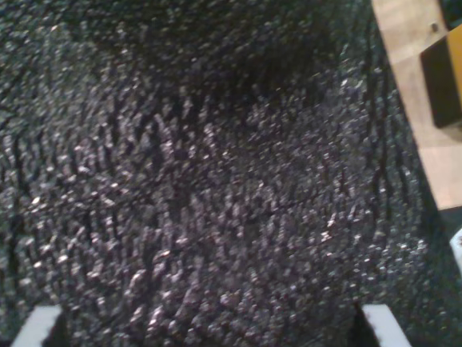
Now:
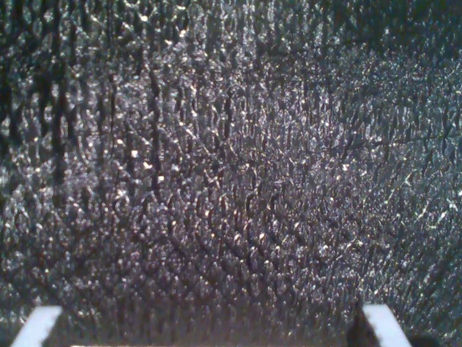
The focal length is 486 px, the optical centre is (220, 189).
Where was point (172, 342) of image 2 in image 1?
out of view
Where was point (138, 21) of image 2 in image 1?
out of view
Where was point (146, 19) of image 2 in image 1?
out of view
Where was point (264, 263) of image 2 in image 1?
out of view
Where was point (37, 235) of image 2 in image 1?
out of view
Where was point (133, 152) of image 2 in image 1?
out of view
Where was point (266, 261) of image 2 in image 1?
out of view
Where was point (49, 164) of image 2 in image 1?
out of view
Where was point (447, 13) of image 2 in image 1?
[224, 103]
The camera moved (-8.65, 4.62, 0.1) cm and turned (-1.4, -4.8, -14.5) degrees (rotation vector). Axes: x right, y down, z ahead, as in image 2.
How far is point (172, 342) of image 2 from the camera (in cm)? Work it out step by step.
Same point in image 1: out of view, so can't triangulate
Depth by eye ≈ 24.1 cm
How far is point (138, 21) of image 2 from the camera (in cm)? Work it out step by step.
Same point in image 1: out of view, so can't triangulate
Depth by eye ≈ 24.1 cm
